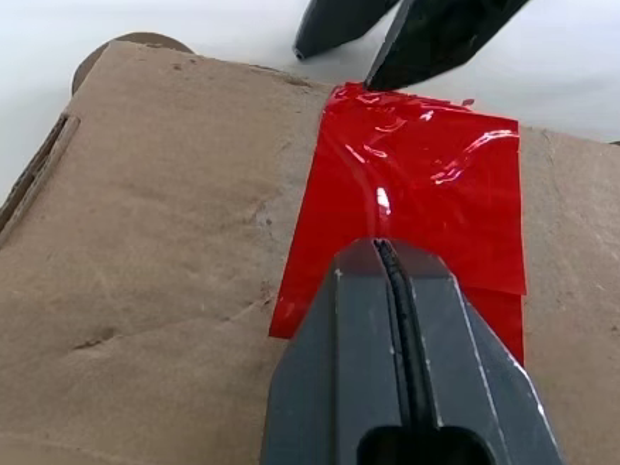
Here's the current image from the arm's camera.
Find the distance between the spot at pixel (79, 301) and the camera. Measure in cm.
10 cm
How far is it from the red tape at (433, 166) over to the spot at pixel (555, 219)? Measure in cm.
3 cm
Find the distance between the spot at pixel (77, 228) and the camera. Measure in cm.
11 cm
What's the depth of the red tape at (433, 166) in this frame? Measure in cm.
12 cm
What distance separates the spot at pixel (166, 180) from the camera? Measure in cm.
12 cm
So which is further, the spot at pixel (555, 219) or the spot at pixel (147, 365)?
The spot at pixel (555, 219)
